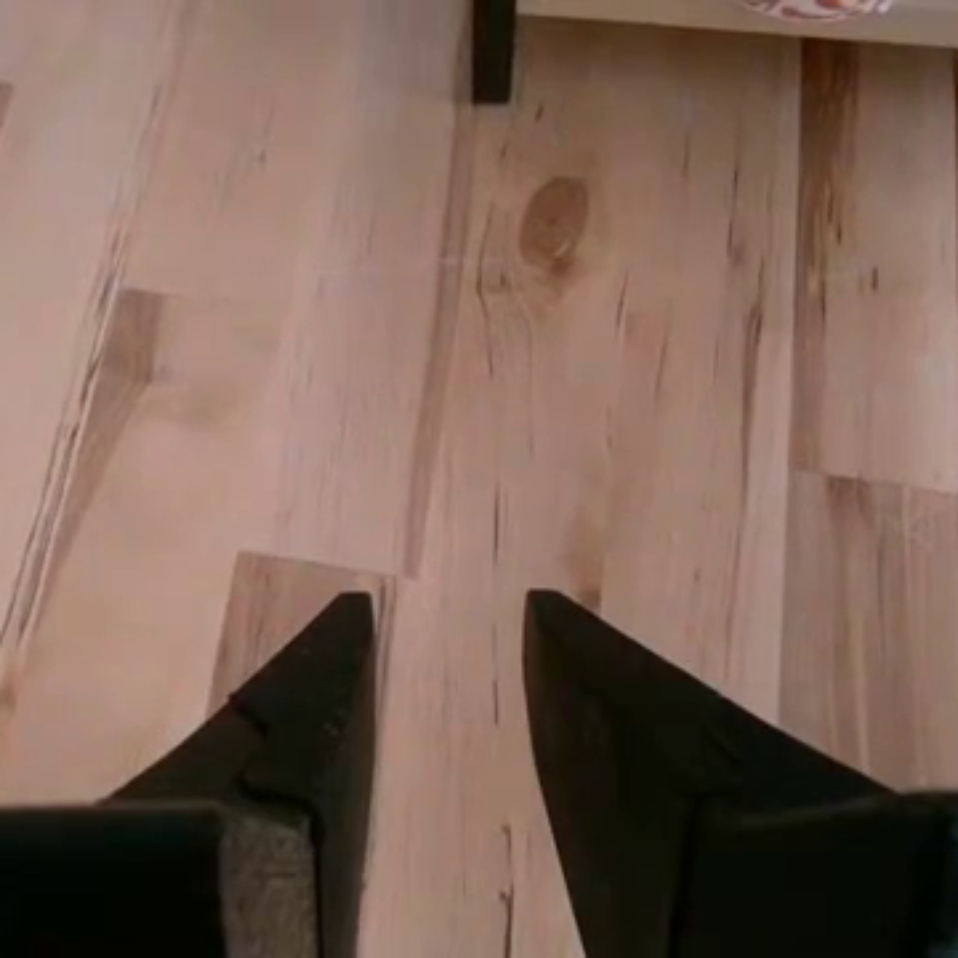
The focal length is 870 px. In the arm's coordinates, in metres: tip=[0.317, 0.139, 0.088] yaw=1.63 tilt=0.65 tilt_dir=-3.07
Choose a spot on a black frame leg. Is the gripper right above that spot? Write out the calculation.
Black frame leg: pixel (485, 54)
Going straight down, the gripper lands at: (424, 682)
Error right in the image ≈ 0.020 m
Error up in the image ≈ 0.169 m
Image right, in the arm's axes = (cos(yaw), sin(yaw)) = (cos(1.63), sin(1.63)) = (-0.059, 0.998)
Image up, in the arm's axes = (-sin(yaw), cos(yaw)) = (-0.998, -0.059)
Move = error right × image right + error up × image up = 0.020 × (-0.059, 0.998) + 0.169 × (-0.998, -0.059) = (-0.170, 0.010) m
Target = tip + move = (0.317, 0.139) + (-0.170, 0.010) = (0.147, 0.149) m
Length of the move = √((-0.170)² + 0.010²) = 0.170 m
Lined up (within 0.02 m)? 0.170 ≥ 0.02, so no
